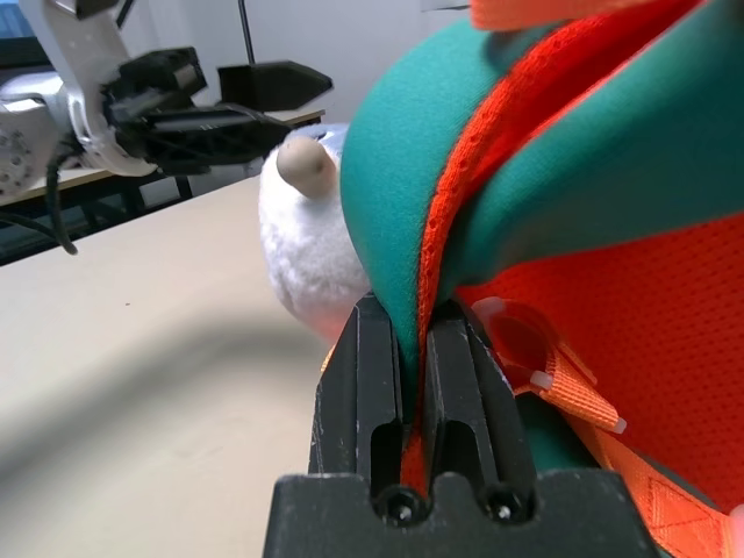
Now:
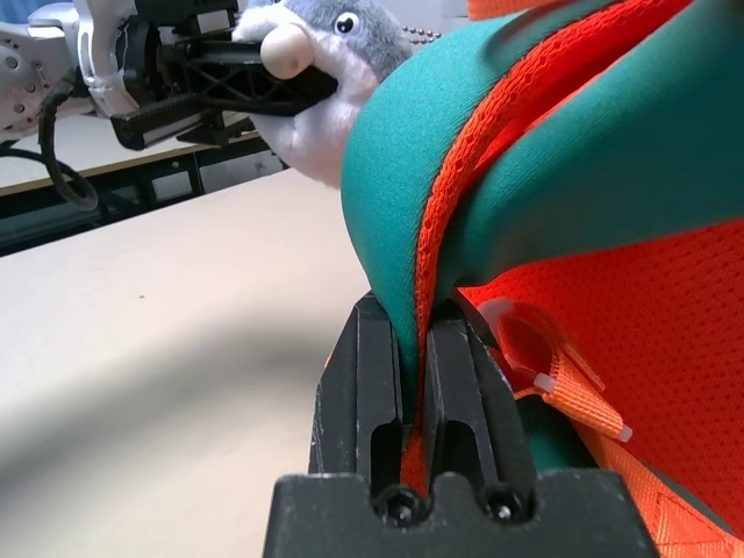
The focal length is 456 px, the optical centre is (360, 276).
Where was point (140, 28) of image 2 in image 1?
moved
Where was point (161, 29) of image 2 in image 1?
moved
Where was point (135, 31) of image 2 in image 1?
moved
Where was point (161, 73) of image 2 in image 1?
moved
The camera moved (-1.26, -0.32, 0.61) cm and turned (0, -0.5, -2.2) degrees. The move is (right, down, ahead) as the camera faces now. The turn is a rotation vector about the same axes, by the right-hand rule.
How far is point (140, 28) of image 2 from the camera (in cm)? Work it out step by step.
In image 1: it moved, so can't triangulate
Estimated depth: about 20.4 cm
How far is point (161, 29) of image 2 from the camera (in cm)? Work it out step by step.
In image 1: it moved, so can't triangulate
Estimated depth: about 20.6 cm
